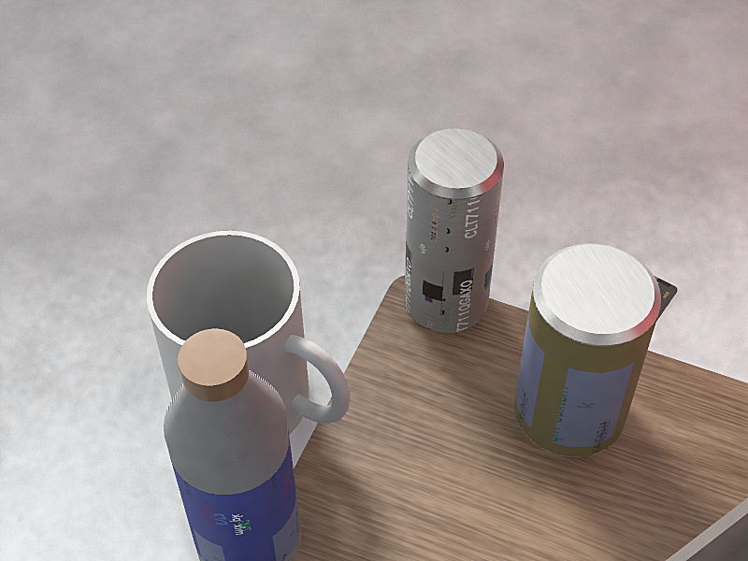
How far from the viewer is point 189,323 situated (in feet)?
2.34

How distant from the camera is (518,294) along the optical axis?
77.4cm

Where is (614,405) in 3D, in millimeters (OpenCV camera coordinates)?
(131, 68, 659)

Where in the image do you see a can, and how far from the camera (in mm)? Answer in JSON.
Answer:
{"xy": [451, 228], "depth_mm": 671}

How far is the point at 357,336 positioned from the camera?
756 mm

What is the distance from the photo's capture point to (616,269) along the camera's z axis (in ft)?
2.07

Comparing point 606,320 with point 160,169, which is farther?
point 160,169

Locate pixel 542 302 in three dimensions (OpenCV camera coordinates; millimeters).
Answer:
(86, 11, 620)

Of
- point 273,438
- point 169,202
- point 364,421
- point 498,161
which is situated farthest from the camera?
point 169,202

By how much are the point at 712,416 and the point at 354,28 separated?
1.344 ft

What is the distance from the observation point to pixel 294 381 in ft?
2.24

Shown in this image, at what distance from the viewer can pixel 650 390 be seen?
2.394 feet

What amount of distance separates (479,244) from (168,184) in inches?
9.95

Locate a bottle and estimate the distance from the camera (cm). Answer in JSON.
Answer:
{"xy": [232, 454], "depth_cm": 55.0}

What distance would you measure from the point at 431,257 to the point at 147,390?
191 millimetres

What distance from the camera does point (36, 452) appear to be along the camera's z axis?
70.7 centimetres

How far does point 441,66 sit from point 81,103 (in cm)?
26.7

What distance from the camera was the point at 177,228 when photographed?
810 millimetres

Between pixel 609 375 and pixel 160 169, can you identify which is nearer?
pixel 609 375
